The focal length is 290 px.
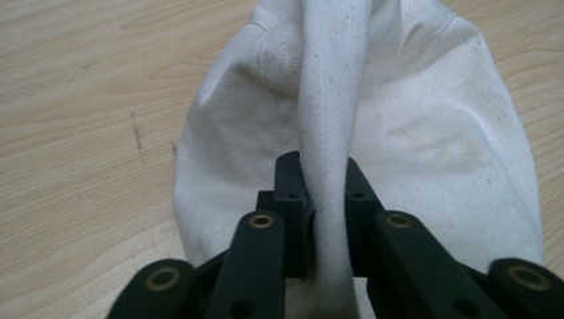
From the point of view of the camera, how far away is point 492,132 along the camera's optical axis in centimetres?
16.7

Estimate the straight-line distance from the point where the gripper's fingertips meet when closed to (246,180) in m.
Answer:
0.026

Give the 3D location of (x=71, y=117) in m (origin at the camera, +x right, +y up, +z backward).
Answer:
(-0.145, 0.029, -0.197)

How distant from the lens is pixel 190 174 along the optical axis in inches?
6.07

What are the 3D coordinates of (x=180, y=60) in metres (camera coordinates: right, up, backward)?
(-0.075, 0.073, -0.212)

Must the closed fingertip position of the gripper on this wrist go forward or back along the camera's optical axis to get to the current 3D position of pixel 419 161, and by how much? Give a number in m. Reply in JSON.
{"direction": "forward", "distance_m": 0.030}

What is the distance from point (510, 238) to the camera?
0.119 m

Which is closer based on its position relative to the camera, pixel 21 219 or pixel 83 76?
pixel 21 219

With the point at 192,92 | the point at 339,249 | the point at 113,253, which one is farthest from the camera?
the point at 192,92

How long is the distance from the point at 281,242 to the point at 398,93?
15.5 centimetres

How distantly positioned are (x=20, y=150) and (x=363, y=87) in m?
0.227

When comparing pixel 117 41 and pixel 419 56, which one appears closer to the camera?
pixel 419 56

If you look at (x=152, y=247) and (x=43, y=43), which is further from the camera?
(x=43, y=43)

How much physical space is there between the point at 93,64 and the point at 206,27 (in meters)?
0.088

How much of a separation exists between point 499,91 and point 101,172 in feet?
0.819

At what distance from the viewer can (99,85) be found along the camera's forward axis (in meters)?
0.206

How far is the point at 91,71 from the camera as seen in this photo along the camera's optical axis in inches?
8.28

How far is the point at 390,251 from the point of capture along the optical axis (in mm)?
62

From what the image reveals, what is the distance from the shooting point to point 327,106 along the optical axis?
0.075 meters

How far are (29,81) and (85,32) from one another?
0.178 ft

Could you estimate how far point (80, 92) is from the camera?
20.4 centimetres

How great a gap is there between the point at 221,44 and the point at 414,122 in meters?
0.148

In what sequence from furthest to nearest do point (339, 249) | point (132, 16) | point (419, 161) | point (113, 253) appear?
1. point (132, 16)
2. point (113, 253)
3. point (419, 161)
4. point (339, 249)

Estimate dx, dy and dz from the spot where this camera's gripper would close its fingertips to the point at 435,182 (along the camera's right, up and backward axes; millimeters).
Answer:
(56, -2, -10)

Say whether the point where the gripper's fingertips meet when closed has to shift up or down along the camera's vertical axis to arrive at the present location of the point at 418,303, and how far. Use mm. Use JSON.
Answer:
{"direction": "down", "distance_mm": 18}

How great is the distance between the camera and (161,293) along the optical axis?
0.053 m

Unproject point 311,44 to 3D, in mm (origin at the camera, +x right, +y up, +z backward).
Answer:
(8, 30, -75)
